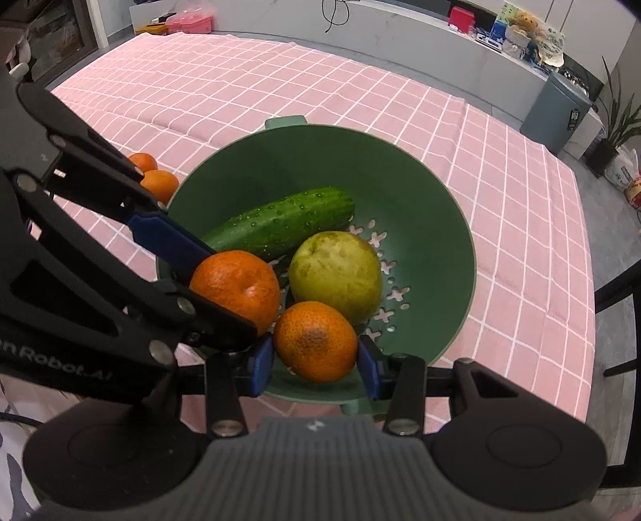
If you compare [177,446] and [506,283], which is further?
[506,283]

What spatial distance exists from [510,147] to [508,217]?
0.564 ft

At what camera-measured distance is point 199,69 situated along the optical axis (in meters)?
0.423

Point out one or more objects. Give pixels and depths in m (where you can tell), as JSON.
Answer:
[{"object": "cucumber", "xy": [280, 224], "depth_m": 0.192}, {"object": "yellow-green pear", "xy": [336, 276], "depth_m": 0.180}, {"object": "grey bin", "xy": [561, 112]}, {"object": "green colander", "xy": [421, 188], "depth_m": 0.212}]

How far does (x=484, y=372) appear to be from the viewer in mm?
77

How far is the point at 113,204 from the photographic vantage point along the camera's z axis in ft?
0.352

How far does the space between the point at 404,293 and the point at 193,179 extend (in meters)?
0.182

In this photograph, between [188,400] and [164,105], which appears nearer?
[188,400]

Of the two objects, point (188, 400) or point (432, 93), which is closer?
point (188, 400)

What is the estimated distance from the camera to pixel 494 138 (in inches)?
14.92

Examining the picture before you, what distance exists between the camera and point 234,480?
0.131ft

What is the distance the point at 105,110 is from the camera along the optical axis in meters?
0.364

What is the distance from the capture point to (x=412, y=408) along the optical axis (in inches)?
2.55

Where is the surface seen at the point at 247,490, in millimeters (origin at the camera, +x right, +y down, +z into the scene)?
(-11, 35, 38)

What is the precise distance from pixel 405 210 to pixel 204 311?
0.599 feet

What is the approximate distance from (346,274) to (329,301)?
19mm

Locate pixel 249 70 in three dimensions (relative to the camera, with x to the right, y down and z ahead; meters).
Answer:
(-0.113, -0.337, 0.417)

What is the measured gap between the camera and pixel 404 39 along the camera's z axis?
3.906 ft
